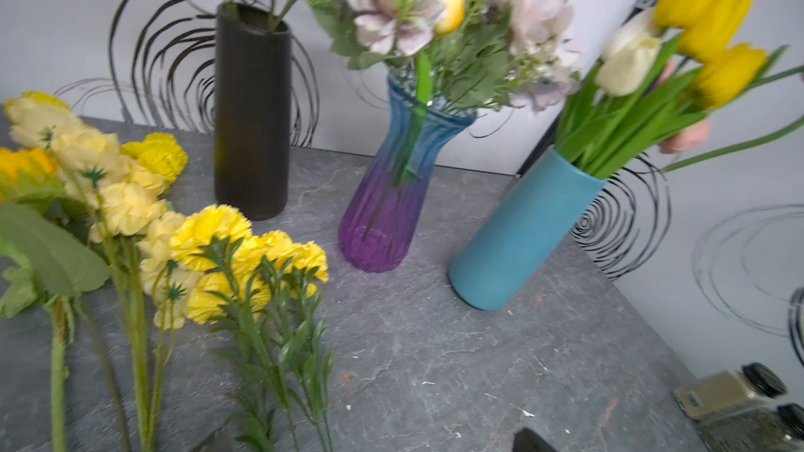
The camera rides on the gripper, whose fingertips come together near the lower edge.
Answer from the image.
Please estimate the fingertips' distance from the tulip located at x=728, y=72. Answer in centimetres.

Roughly 38.3 cm.

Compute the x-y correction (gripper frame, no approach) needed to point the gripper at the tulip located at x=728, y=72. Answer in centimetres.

Go 29.0 cm to the right and 11.2 cm up.

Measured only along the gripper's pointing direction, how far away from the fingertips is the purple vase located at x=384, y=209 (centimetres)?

Still 29.8 cm.

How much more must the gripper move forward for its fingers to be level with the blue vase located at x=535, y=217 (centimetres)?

27.6 cm more.

